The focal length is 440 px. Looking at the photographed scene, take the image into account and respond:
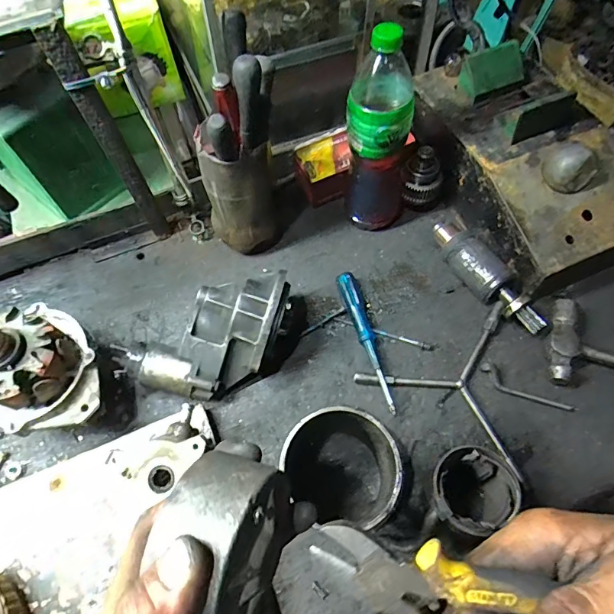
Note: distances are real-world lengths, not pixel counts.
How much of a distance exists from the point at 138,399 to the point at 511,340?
19.04 inches

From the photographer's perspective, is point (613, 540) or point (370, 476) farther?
point (370, 476)

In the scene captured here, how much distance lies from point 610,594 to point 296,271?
1.678 feet

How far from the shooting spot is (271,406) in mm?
548

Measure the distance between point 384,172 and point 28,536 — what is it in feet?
1.98

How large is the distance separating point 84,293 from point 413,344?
470 millimetres

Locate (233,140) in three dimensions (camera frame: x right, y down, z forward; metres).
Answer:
(-0.079, -0.179, 0.477)

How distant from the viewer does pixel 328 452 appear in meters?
0.53

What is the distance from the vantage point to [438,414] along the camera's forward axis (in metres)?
0.54

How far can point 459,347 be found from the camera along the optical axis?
56.8 cm

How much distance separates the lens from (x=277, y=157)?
69.6cm

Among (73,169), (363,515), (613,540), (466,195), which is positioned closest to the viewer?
(613,540)

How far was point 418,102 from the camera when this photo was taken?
64.2 cm

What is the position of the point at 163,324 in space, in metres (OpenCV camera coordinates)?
(-0.197, 0.024, 0.608)

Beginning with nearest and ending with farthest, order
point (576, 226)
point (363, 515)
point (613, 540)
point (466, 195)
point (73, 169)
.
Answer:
point (613, 540) < point (363, 515) < point (576, 226) < point (466, 195) < point (73, 169)

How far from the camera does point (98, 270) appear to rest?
660 mm

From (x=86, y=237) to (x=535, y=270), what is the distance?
2.062 ft

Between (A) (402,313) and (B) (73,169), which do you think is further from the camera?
(B) (73,169)

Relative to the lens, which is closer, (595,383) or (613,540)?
(613,540)

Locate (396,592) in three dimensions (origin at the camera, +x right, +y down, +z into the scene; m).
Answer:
(0.037, 0.119, 0.184)

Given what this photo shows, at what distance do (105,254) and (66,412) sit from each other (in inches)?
10.86

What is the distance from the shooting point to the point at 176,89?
0.88m

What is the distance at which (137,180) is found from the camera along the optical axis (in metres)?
0.57
